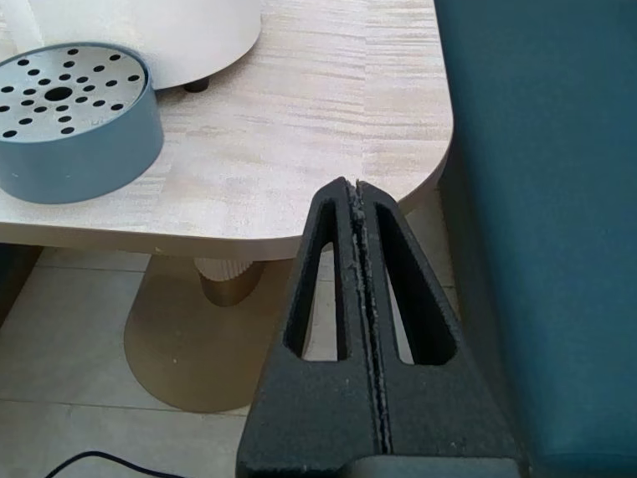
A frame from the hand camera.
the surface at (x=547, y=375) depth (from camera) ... 62.0cm
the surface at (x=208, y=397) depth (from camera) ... 105.0cm
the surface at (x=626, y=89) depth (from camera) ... 99.4cm
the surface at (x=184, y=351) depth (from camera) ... 111.5cm
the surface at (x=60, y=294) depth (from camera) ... 119.0cm
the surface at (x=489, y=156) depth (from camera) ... 86.4cm
